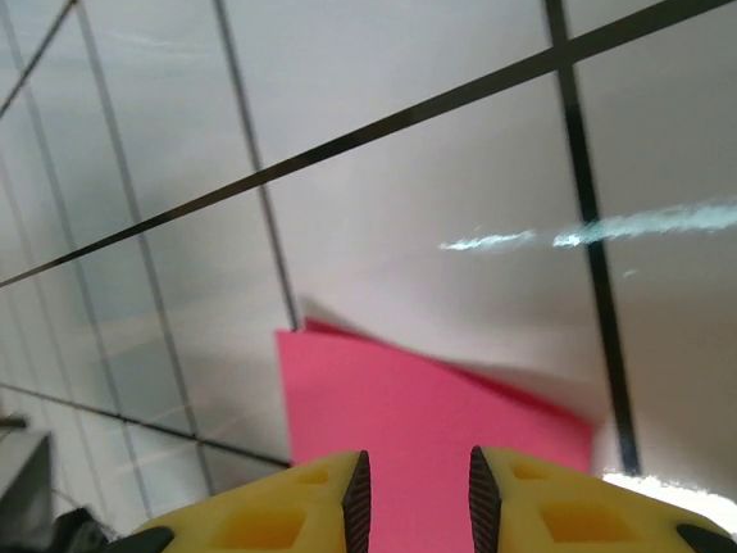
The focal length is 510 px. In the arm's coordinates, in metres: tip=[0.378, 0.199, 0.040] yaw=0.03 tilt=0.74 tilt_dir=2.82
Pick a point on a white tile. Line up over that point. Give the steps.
White tile: pixel (340, 51)
Where the gripper would land: (507, 413)
Gap right in the image: about -0.047 m
Gap up in the image: about 0.082 m
Image right, in the arm's axes = (cos(yaw), sin(yaw)) = (cos(0.03), sin(0.03)) = (1.000, 0.030)
Image up, in the arm's axes = (-sin(yaw), cos(yaw)) = (-0.030, 1.000)
Move = gap right * image right + gap up * image up = -0.047 * (1.000, 0.030) + 0.082 * (-0.030, 1.000) = (-0.049, 0.081) m
New position = tip + move = (0.378, 0.199) + (-0.049, 0.081) = (0.329, 0.280) m
Length of the move = sqrt((-0.049)^2 + 0.081^2) = 0.095 m
Already lined up (within 0.02 m)? 0.095 >= 0.02, so no
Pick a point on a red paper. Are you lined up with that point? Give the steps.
Red paper: pixel (356, 394)
Where the gripper would land: (507, 413)
Gap right in the image: about -0.050 m
Gap up in the image: about -0.009 m, ignoring height (the point only appears above the landing spot because of the viewpoint)
Image right, in the arm's axes = (cos(yaw), sin(yaw)) = (cos(0.03), sin(0.03)) = (1.000, 0.030)
Image up, in the arm's axes = (-sin(yaw), cos(yaw)) = (-0.030, 1.000)
Move = gap right * image right + gap up * image up = -0.050 * (1.000, 0.030) + (-0.009) * (-0.030, 1.000) = (-0.050, -0.010) m
New position = tip + move = (0.378, 0.199) + (-0.050, -0.010) = (0.328, 0.189) m
Length of the move = sqrt((-0.050)^2 + (-0.010)^2) = 0.051 m
Lined up (within 0.02 m)? 0.051 >= 0.02, so no
